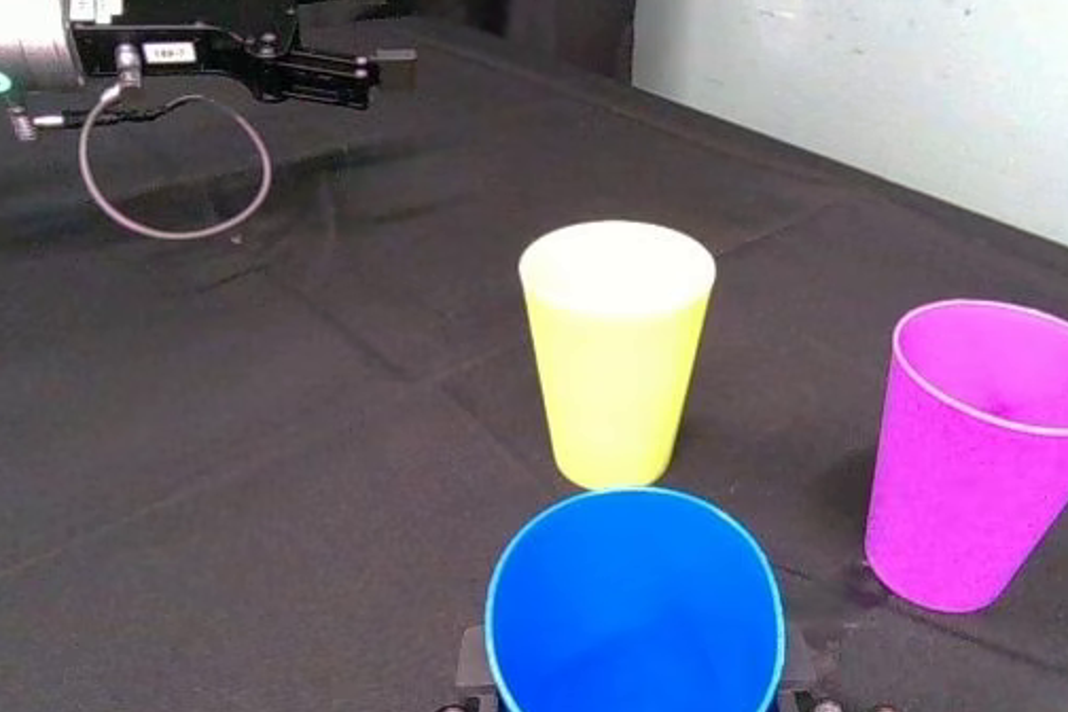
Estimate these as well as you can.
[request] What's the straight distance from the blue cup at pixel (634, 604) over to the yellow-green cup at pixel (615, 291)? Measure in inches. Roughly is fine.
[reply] Close to 5 inches.
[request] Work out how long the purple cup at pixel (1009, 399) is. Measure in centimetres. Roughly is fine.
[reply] Probably 9 centimetres.
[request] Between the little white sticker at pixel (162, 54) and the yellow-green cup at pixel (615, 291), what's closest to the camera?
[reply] The yellow-green cup, I think.
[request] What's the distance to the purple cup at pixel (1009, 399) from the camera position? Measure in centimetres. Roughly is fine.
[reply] I'd say 27 centimetres.
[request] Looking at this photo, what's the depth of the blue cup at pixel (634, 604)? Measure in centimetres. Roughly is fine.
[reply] Close to 19 centimetres.
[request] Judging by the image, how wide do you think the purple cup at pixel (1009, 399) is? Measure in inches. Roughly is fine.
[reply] Somewhere near 2 inches.
